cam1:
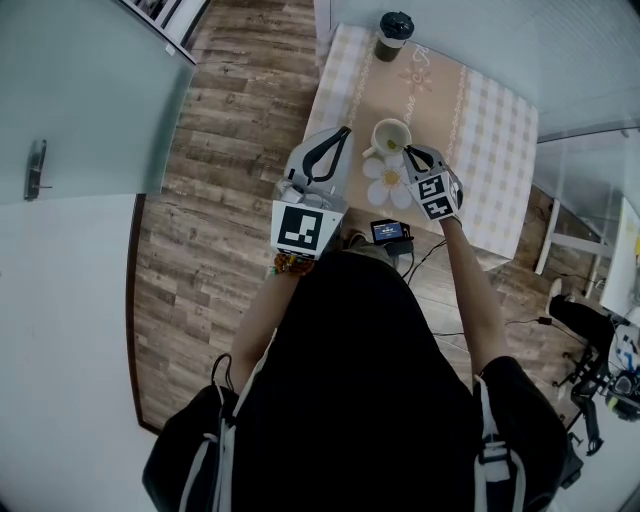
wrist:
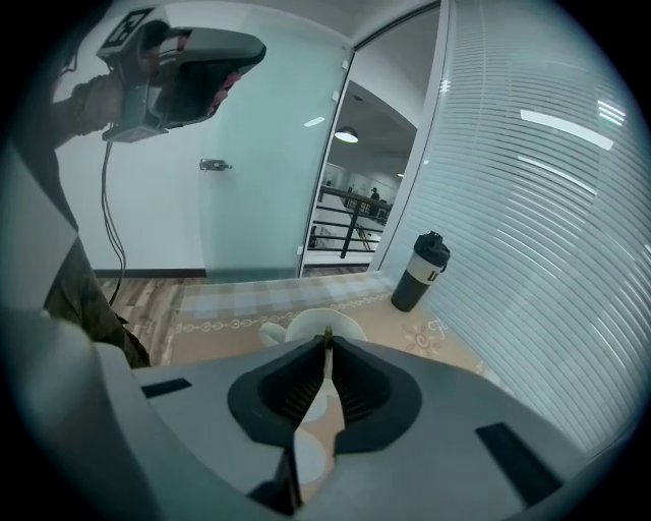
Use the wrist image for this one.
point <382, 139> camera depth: 238.7 cm
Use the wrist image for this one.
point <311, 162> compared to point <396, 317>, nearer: point <396, 317>
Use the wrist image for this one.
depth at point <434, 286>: 42.6 cm
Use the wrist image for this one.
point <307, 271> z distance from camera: 181.7 cm
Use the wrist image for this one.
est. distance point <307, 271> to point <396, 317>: 153.0 cm
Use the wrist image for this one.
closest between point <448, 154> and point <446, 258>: point <446, 258>
